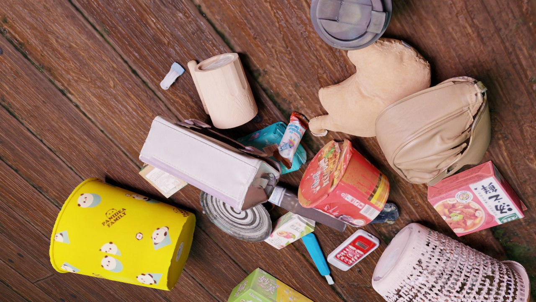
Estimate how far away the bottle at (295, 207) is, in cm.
76.7
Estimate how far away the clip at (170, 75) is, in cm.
71.0
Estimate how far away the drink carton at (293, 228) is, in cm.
84.2
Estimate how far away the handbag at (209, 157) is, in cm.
64.8
